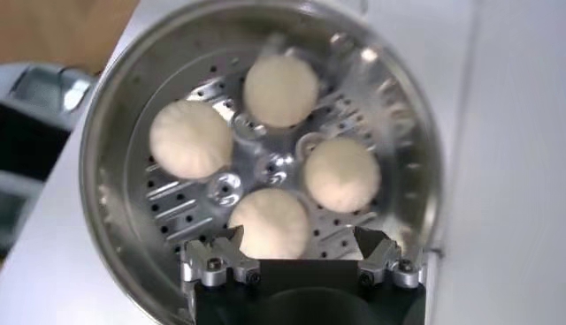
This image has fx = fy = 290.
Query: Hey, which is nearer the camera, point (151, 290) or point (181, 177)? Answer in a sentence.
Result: Point (151, 290) is closest.
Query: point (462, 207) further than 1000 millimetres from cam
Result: No.
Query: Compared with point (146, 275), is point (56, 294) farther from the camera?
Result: Yes.
